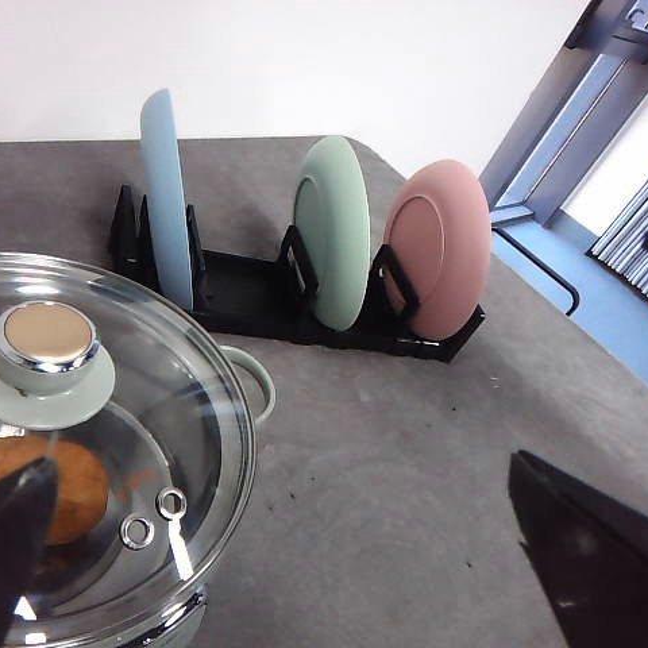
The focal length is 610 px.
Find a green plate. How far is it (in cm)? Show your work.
Pixel: (332, 212)
Opposite edges: (331, 137), (331, 327)
Size in the image = 327 - 137 = 190 px
Actual size ≈ 19.1 cm
Depth = focal length * actual size / size in the image = 610 * 19.1 / 190 = 61.3 cm
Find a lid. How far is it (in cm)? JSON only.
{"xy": [170, 435], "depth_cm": 43.4}
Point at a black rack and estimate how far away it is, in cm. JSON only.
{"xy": [245, 296], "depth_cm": 67.5}
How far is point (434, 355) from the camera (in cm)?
73.0
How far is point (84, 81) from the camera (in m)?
0.748
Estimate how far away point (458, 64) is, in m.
1.205
